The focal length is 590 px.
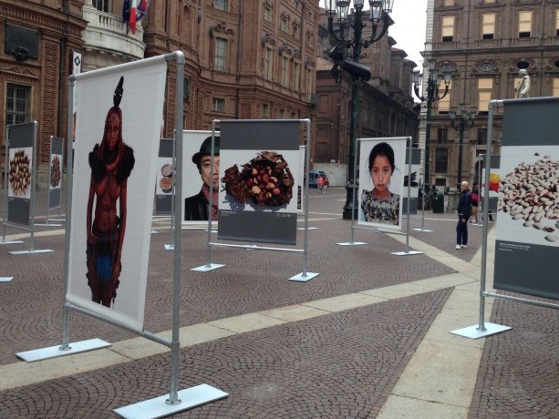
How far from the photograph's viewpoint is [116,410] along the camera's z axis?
13.7 ft

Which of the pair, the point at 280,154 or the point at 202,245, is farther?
the point at 202,245

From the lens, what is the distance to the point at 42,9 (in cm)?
2700

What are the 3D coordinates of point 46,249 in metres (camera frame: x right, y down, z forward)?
(-4.80, 0.82, 12.03)

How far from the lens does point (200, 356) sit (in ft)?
18.0

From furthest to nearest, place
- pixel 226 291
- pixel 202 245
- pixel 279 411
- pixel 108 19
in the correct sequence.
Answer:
1. pixel 108 19
2. pixel 202 245
3. pixel 226 291
4. pixel 279 411

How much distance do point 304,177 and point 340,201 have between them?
1046 inches

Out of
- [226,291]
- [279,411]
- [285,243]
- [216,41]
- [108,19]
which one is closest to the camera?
[279,411]

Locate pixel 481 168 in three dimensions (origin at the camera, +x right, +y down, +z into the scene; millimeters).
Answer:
(8748, -1803, 25744)

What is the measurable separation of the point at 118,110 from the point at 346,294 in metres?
4.83

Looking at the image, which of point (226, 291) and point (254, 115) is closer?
point (226, 291)

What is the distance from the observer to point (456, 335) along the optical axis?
643 cm

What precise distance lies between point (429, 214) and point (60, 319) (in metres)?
24.0

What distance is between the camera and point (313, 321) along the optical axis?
6.90 m

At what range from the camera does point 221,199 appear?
10417 millimetres

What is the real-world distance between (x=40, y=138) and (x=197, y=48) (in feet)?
62.0

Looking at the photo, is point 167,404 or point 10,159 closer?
point 167,404

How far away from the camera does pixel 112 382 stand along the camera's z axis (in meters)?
4.76

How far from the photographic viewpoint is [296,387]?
4.73m

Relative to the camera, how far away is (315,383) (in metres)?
4.84

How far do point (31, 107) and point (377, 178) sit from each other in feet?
66.0

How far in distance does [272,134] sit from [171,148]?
525 cm

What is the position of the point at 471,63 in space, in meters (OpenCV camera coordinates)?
(21.07, -16.03, 64.91)
